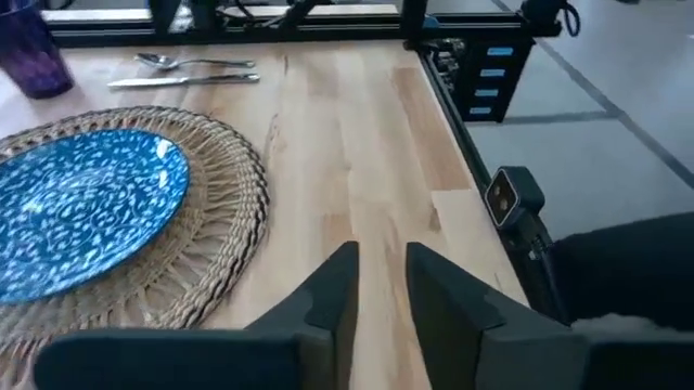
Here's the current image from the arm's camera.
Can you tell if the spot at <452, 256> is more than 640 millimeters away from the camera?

no

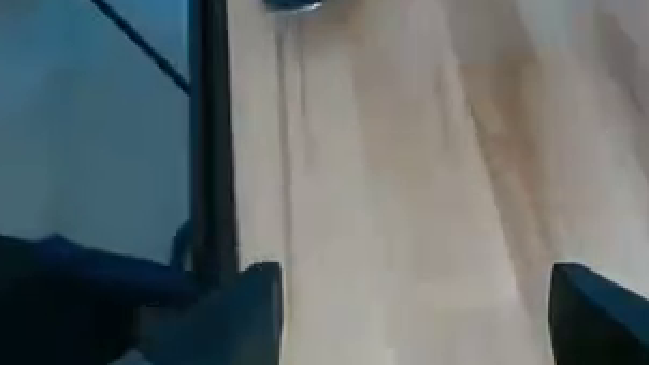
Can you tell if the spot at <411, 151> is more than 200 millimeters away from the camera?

yes

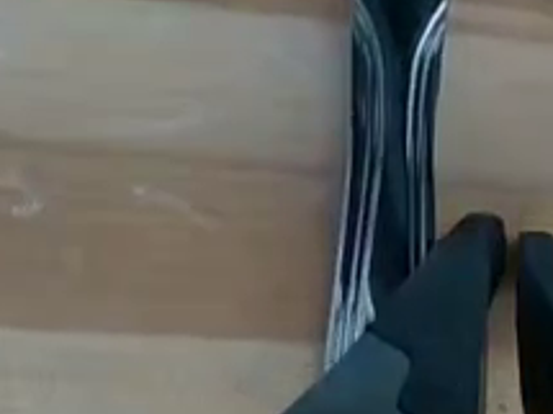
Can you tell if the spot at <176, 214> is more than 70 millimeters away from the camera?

yes

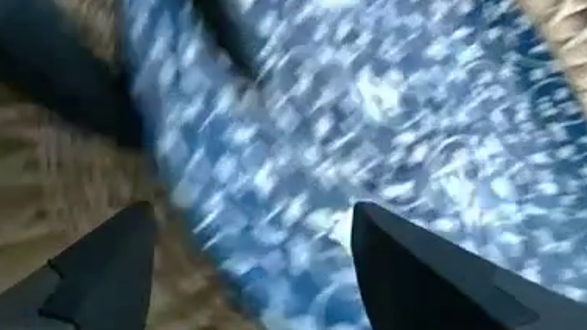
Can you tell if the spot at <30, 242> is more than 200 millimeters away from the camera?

no

